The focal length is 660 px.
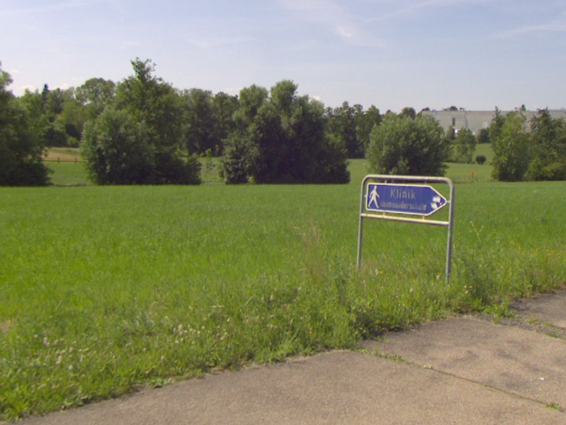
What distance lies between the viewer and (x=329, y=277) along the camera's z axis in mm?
7076

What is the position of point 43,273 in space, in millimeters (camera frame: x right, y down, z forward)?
(-3509, 857, 9855)

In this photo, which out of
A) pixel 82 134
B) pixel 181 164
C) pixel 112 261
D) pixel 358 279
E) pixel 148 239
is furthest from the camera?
pixel 181 164

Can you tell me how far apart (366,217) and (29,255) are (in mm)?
6463

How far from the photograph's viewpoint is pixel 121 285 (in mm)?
8777

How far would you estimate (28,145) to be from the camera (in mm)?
66979

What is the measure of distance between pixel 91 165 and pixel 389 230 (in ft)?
200

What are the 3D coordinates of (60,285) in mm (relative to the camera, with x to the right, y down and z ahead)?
(-2872, 898, 8689)

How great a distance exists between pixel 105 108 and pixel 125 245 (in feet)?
201

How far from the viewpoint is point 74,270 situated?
33.0 feet

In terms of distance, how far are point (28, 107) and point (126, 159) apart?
11.4 m

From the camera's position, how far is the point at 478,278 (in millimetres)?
6931

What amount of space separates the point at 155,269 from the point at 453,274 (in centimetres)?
508

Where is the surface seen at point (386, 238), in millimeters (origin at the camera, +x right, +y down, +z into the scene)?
(2300, 565, 14833)

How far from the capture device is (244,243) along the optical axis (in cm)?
1413

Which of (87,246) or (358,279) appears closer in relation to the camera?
(358,279)

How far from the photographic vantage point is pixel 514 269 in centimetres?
811

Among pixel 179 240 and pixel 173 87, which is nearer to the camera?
pixel 179 240

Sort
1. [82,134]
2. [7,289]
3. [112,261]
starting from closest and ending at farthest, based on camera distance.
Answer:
[7,289], [112,261], [82,134]

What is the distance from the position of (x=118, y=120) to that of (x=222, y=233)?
199 feet

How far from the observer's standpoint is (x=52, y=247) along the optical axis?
12775 mm

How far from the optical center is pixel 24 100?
70.0 meters
